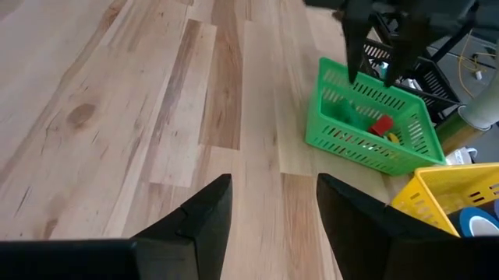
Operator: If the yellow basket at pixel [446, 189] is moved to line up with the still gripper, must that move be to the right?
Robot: no
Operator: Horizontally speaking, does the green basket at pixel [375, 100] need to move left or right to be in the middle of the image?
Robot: left
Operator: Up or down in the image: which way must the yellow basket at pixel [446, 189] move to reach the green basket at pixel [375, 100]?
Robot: up
